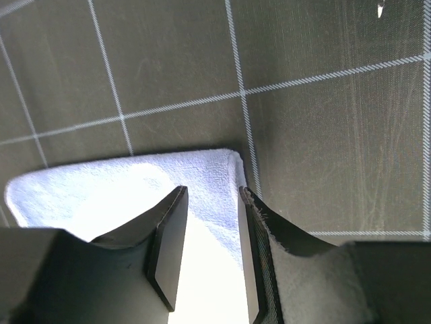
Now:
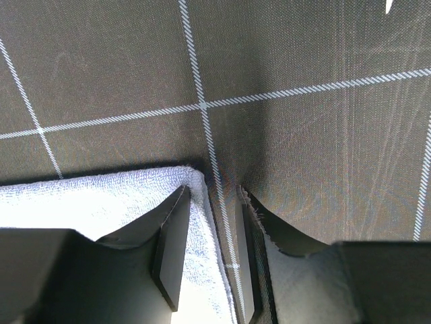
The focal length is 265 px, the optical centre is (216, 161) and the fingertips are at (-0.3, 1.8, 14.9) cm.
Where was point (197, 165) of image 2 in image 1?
[235, 144]
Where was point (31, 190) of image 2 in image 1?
[109, 165]
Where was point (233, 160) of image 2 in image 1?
[265, 136]
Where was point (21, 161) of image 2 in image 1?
[105, 142]
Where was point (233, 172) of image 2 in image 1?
[265, 146]
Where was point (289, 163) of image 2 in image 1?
[309, 137]
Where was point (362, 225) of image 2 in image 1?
[375, 192]
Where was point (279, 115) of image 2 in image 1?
[300, 98]
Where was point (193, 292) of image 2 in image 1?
[227, 258]
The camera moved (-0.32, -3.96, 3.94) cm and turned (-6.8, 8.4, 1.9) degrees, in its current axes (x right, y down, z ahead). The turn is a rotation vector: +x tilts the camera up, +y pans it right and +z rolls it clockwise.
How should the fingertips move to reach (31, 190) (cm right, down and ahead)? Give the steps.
In image 1: (109, 165)
Lens distortion: small
With the camera's turn undone = (109, 165) rotated by (6.8, -8.4, -1.9) degrees = (60, 137)
Disparity in y = 137 − 190 = -53 px
Pixels from centre = 137 − 161 = -24 px
Depth = (focal length × move down − pixels from centre × move ahead) ÷ disparity = (265 × (-3.96) − (-24) × 3.94) ÷ (-53) = (-1049.4 − (-94.56)) ÷ (-53) = -954.84 ÷ (-53) = 18.0 cm
Right of the camera ≈ -12.8 cm
Down from the camera ≈ 1.9 cm
From the fingertips = (right, down, depth) − fingertips = (-12.8, 1.9, 18.0) − (-0.3, 1.8, 14.9) = (-12.5, 0.1, 3.1) cm
Would closing now pinch that exact spot? no
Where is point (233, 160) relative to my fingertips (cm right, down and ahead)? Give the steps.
In image 1: (265, 136)
Lens distortion: small
With the camera's turn undone = (265, 136) rotated by (6.8, -8.4, -1.9) degrees = (225, 103)
Disparity in y = 103 − 160 = -57 px
Pixels from centre = 103 − 161 = -58 px
Depth = (focal length × move down − pixels from centre × move ahead) ÷ disparity = (265 × (-3.96) − (-58) × 3.94) ÷ (-57) = (-1049.4 − (-228.52)) ÷ (-57) = -820.88 ÷ (-57) = 14.4 cm
Right of the camera = (x − centre x) × depth ÷ focal length = (233 − 216) × 14.4 ÷ 265 = 0.9 cm
Down from the camera = (y − centre y) × depth ÷ focal length = (160 − 161) × 14.4 ÷ 265 = -0.1 cm
From the fingertips = (right, down, depth) − fingertips = (0.9, -0.1, 14.4) − (-0.3, 1.8, 14.9) = (1.2, -1.9, -0.5) cm
Would closing now pinch that exact spot? maybe
